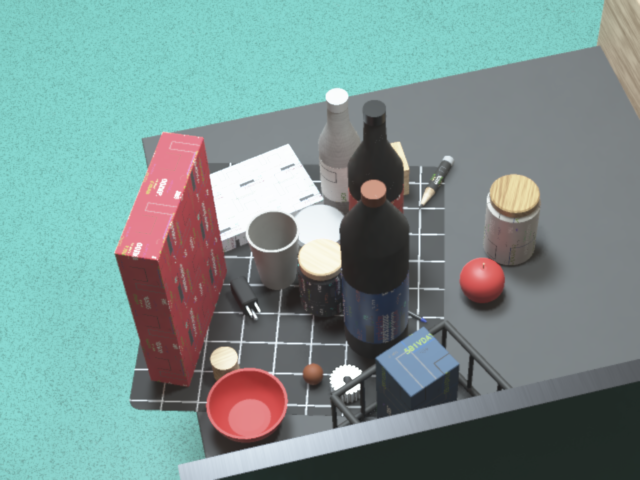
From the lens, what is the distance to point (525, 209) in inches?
68.89

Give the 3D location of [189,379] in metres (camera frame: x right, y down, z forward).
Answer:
(-0.177, 0.189, 1.744)

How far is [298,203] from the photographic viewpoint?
1.895m

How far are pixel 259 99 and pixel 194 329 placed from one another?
1358 mm

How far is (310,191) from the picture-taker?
190.8 cm

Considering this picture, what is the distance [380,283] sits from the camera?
1.619 meters

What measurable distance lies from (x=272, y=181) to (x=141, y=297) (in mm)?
397

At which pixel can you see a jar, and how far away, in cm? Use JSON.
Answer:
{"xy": [320, 277], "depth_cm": 172.9}

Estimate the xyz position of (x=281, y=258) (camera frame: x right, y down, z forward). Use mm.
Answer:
(-53, 25, 1768)

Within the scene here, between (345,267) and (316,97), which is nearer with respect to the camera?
(345,267)

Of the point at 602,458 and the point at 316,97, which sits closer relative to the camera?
the point at 602,458

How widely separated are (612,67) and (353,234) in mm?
713

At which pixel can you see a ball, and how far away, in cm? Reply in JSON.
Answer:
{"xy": [313, 374], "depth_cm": 172.0}

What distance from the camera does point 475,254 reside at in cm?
186.2

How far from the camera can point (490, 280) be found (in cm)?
176.7

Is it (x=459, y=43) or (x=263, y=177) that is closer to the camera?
(x=263, y=177)

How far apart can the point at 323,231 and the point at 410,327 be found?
19.2 cm

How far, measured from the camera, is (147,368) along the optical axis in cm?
176.9

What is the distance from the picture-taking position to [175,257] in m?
1.589
